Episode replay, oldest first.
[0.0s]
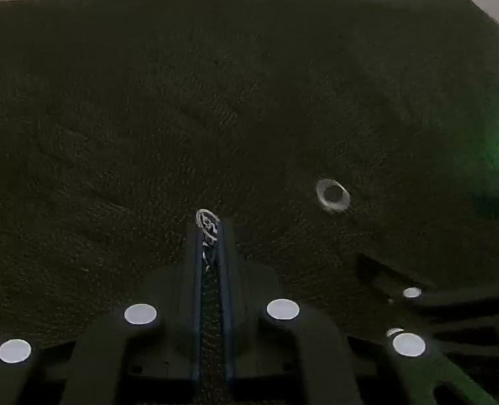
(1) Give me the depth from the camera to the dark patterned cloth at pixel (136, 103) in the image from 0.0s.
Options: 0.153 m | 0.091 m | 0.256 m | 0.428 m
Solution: 0.256 m
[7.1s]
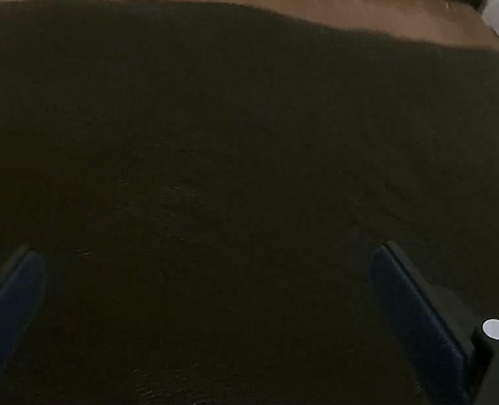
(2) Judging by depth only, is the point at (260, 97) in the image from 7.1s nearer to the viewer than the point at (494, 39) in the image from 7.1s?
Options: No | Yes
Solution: Yes
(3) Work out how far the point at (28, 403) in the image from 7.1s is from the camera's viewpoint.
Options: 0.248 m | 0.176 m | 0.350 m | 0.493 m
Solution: 0.176 m
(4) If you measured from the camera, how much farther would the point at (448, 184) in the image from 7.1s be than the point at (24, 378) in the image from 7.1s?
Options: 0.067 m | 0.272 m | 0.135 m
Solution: 0.135 m
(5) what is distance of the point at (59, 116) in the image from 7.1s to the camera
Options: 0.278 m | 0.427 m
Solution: 0.278 m
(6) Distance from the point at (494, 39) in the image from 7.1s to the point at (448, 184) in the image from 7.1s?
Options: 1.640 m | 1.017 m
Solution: 1.640 m
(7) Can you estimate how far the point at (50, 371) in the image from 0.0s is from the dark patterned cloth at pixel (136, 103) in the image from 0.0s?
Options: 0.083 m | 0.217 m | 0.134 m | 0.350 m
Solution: 0.217 m
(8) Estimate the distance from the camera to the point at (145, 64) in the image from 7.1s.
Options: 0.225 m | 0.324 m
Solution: 0.324 m
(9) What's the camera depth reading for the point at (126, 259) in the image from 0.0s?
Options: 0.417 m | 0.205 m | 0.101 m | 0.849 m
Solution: 0.205 m
